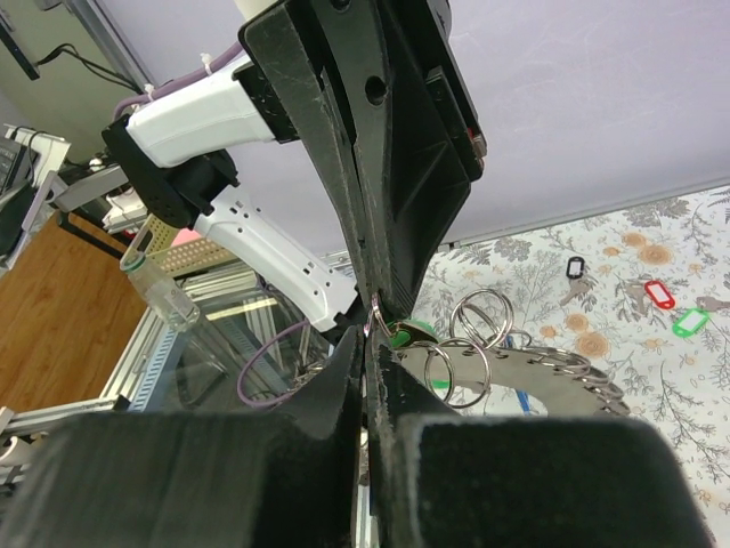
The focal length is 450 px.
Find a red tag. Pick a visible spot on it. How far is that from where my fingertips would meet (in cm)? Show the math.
Where the fingertips would meet: at (366, 335), depth: about 14.9 cm
Red tag: at (655, 288), depth: about 58.6 cm
Forward = object depth - fingertip depth = 58.6 - 14.9 = 43.7 cm
Right of the fingertips: about 38.0 cm
Down from the fingertips: about -0.7 cm
Distance = sqrt(forward^2 + right^2 + down^2) = sqrt(43.7^2 + 38.0^2 + (-0.7)^2) = 57.9 cm
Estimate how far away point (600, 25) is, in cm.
59.2
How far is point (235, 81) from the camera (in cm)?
30.8
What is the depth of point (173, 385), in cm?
77.2
